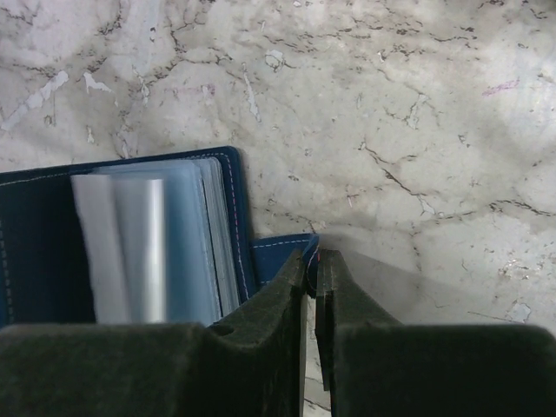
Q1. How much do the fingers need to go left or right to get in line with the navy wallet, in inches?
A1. Estimate: 3.6 inches left.

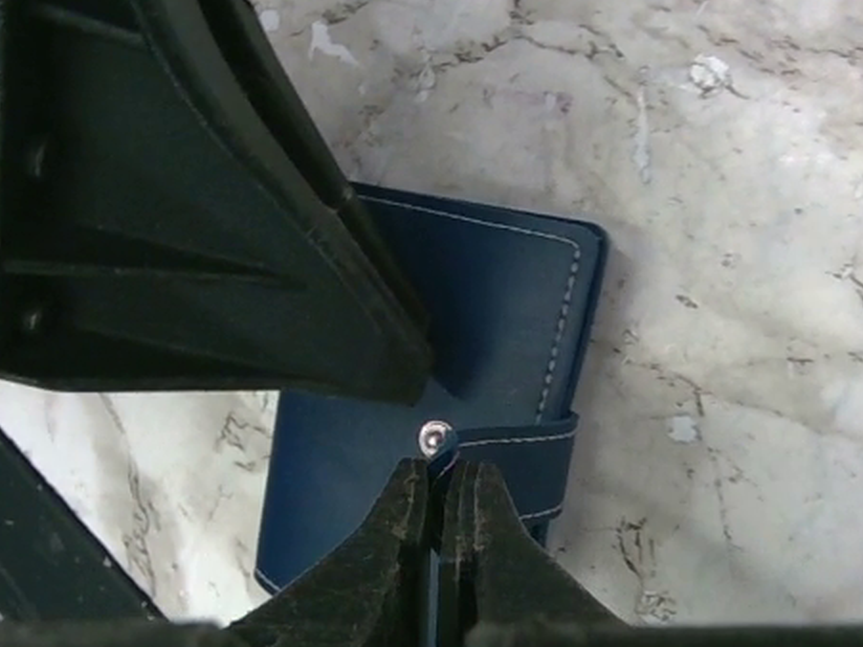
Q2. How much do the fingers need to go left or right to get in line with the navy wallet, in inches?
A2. Estimate: 0.4 inches right.

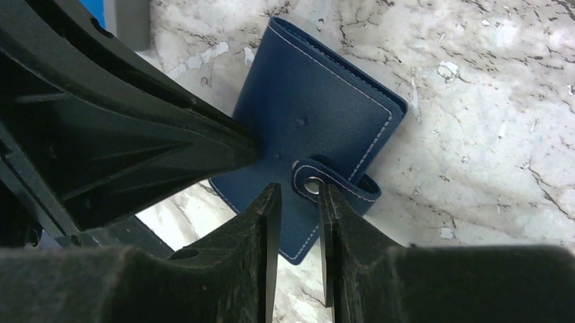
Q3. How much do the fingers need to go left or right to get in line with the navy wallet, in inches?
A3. Estimate: 0.4 inches right.

